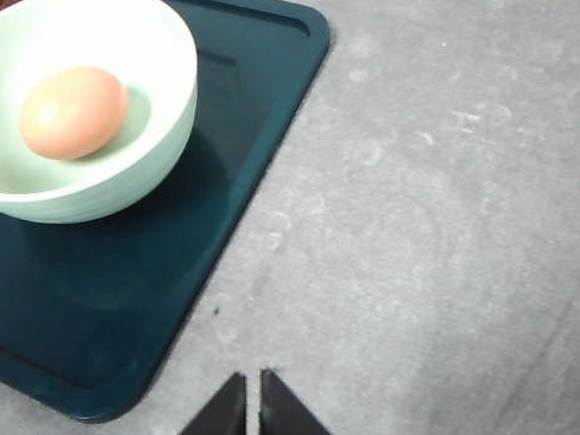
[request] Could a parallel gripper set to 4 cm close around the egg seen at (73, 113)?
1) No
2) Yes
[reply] 1)
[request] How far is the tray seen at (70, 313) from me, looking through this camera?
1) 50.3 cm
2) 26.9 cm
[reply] 2)
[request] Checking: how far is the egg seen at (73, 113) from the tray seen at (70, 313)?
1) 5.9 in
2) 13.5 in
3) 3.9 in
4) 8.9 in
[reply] 3)
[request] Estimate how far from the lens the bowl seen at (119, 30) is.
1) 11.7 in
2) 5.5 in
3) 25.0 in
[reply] 1)
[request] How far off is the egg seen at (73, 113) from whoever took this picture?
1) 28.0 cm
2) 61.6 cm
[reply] 1)
